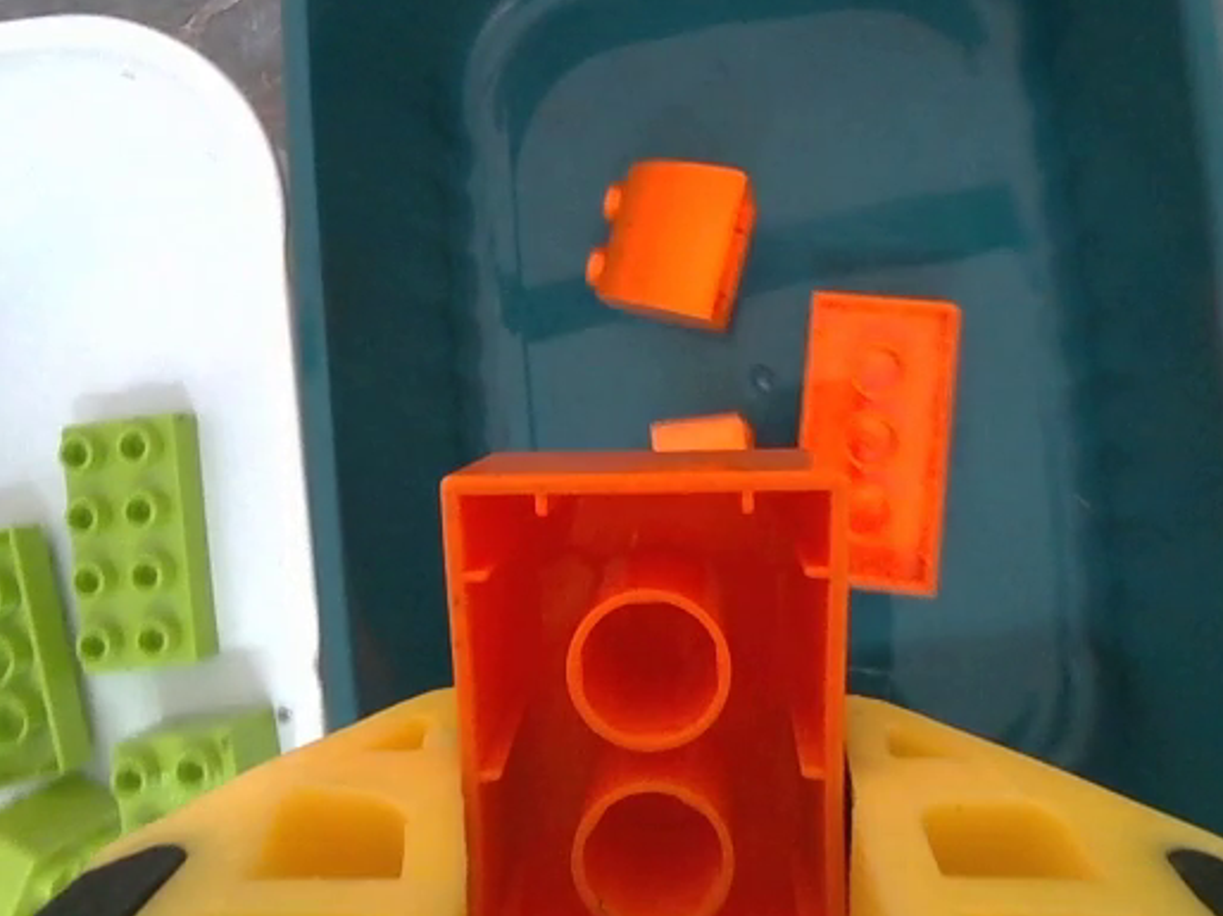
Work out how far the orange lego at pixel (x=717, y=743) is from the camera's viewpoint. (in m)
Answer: 0.084 metres
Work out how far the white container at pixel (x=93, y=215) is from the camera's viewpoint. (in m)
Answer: 0.246 metres
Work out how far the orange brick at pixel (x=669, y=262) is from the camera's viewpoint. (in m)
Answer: 0.199 metres
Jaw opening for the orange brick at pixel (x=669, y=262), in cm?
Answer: 3.1 centimetres
